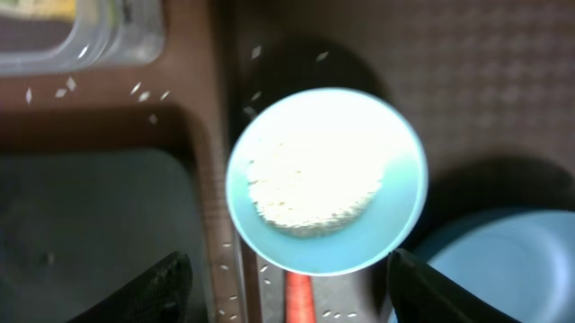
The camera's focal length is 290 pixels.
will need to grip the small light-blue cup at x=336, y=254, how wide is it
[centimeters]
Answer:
about 12.2 cm
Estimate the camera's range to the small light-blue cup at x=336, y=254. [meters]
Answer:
about 0.203 m
